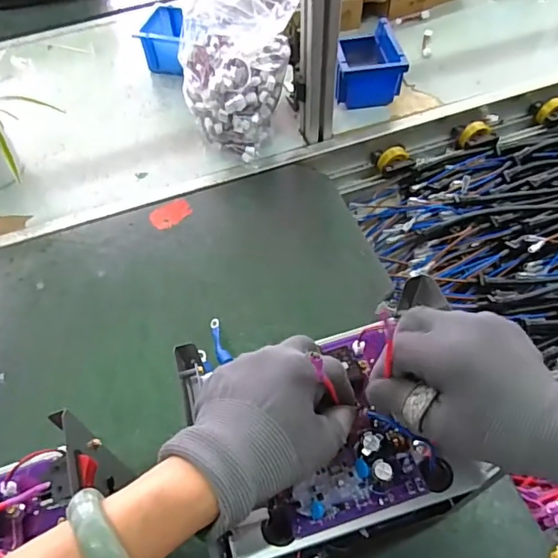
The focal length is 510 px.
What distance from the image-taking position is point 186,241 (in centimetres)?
68.1

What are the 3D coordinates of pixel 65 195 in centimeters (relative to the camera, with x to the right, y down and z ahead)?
(-31.4, -12.2, 74.1)

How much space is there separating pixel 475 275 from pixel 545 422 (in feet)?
1.390

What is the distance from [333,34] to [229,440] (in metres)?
0.555

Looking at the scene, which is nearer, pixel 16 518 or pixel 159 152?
pixel 16 518

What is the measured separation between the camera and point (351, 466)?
0.365 m

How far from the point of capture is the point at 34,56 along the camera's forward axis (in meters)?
0.969

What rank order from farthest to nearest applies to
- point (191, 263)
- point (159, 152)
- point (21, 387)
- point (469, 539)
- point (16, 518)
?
point (159, 152) > point (191, 263) > point (21, 387) > point (469, 539) > point (16, 518)

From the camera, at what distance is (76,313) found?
2.042 ft

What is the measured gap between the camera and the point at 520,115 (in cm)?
87.2

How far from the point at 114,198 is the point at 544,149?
2.143ft

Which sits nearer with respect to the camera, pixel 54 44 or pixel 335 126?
pixel 335 126

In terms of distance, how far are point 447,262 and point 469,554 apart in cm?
38.4

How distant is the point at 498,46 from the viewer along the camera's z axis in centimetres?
96.2

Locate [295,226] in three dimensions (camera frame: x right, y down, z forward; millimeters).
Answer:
(21, -68, 675)

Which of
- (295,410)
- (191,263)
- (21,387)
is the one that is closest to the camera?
(295,410)

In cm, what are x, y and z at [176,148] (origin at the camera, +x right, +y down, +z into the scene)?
(-16.2, -20.3, 79.8)

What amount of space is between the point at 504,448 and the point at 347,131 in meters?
0.597

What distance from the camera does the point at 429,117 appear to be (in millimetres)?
824

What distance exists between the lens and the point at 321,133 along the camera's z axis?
30.60 inches

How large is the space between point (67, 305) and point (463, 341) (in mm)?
501

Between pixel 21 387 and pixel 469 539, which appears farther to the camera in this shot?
pixel 21 387

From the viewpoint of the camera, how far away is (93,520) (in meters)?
0.244
